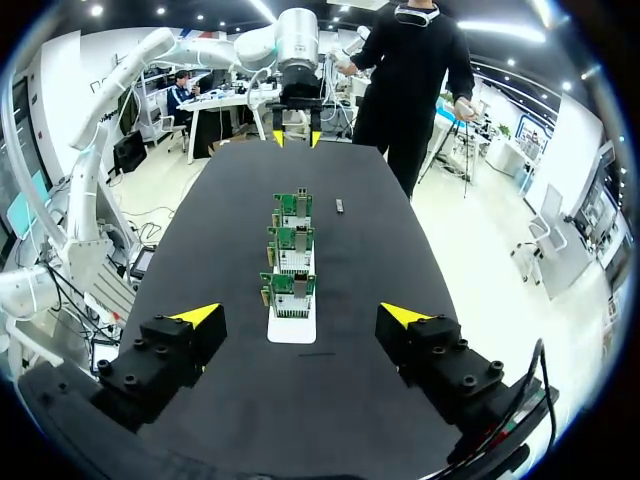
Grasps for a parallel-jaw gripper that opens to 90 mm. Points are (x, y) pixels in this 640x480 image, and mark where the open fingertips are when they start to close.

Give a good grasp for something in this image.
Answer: [[256, 280], [320, 289]]

